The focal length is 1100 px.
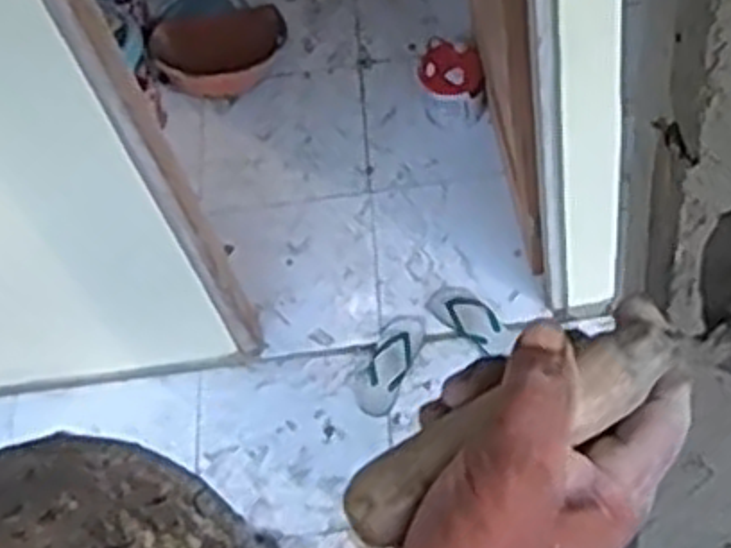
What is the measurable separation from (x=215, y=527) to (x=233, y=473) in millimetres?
2220

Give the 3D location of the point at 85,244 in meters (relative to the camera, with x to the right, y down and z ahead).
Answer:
(-0.673, -0.071, 2.795)

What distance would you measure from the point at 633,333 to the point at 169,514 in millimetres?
440

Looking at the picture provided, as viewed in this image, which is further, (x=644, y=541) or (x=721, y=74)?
(x=644, y=541)

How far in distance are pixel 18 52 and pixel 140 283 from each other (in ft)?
2.353

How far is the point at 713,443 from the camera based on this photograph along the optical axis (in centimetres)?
118.2

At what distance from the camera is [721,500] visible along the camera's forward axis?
134.2 cm

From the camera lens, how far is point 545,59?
7.075 feet

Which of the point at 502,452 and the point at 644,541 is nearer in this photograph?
the point at 502,452

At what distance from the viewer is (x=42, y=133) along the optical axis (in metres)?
2.569

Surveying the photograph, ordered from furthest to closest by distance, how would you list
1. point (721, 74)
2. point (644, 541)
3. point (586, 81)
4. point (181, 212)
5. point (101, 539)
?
point (181, 212) > point (586, 81) > point (644, 541) > point (101, 539) > point (721, 74)

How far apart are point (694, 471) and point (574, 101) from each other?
39.81 inches

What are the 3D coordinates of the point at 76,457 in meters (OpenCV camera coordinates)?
(-0.174, 0.112, 0.699)

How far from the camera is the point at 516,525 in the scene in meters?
0.357

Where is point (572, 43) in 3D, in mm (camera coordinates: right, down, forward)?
(389, -433, 2045)

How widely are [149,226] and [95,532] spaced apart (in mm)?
2111

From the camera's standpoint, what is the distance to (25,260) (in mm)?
2775

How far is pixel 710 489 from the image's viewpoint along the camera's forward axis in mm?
1309

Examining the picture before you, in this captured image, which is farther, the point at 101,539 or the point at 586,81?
the point at 586,81

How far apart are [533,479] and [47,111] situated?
233.5 centimetres

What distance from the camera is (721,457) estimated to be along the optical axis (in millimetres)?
1230

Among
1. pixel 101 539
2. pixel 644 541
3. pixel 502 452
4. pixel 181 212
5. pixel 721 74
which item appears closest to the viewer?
pixel 502 452

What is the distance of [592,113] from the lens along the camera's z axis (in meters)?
2.064
